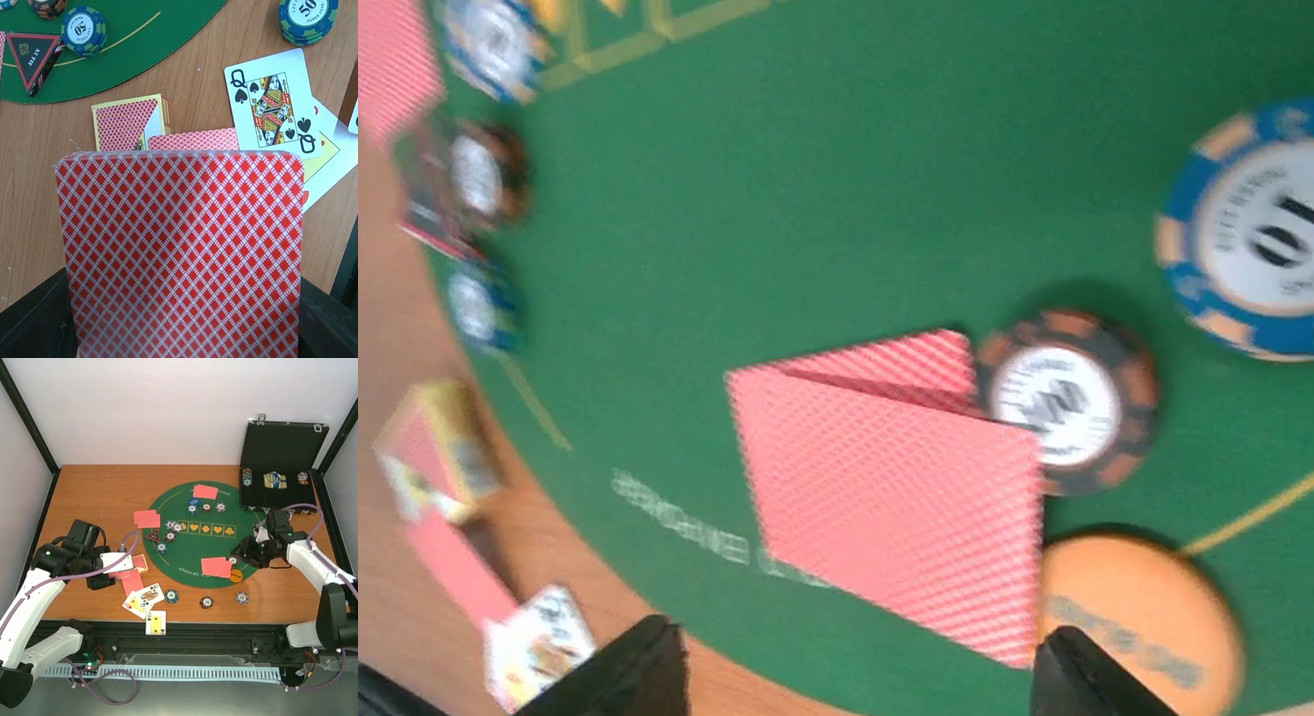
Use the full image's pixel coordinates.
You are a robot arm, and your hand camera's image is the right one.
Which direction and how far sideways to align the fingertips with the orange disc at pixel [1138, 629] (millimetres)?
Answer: 60 mm right
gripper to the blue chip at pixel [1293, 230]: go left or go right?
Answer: right
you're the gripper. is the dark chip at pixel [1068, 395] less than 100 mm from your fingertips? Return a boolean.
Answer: true
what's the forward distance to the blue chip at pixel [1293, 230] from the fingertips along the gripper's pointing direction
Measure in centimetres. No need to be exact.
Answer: 5 cm
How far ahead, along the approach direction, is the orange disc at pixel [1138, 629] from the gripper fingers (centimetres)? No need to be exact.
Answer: 5 cm
